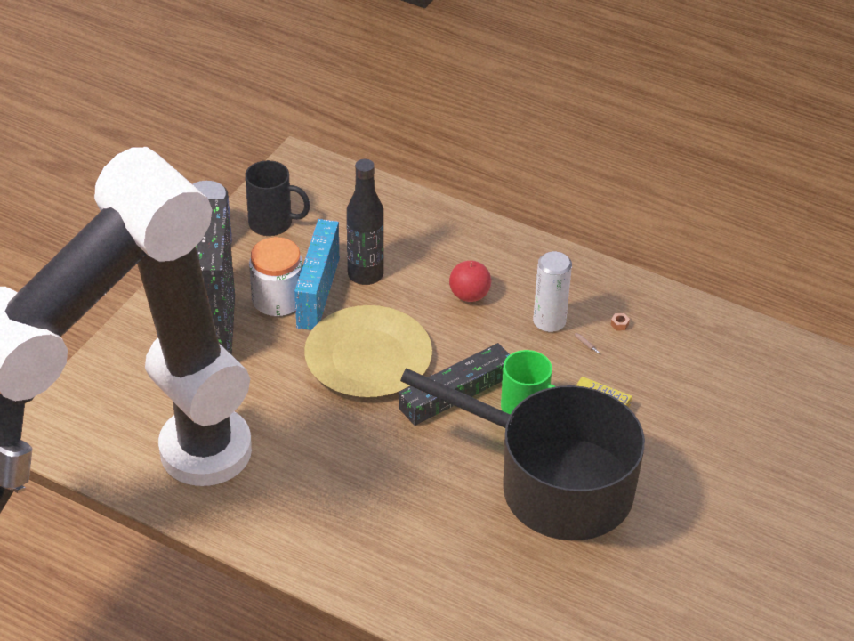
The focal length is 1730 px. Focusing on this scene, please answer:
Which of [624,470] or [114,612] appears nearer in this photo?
[624,470]

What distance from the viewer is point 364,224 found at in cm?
276.1

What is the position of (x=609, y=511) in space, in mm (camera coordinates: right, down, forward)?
(259, 271, 2460)

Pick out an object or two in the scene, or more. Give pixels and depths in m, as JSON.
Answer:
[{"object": "plate", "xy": [366, 350], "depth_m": 2.743}, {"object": "box", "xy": [317, 274], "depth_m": 2.749}]

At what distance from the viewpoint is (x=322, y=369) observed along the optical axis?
270.2 centimetres

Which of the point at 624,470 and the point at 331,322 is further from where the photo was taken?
the point at 331,322

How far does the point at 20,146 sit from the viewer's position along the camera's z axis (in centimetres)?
406.9

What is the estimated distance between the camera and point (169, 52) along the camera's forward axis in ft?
14.235

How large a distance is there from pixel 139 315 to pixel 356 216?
38.7 centimetres

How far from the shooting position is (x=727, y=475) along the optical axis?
2.579 meters

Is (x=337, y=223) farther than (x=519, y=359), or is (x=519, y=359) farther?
(x=337, y=223)

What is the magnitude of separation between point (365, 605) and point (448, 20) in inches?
93.41

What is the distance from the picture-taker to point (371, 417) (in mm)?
2647

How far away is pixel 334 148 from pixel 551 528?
5.907 ft

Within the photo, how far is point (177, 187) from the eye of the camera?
216.0cm

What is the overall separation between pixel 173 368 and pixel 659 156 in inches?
76.95

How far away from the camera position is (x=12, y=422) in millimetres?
2271

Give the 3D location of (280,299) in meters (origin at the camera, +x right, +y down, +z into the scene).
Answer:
(-0.234, -0.033, 2.767)
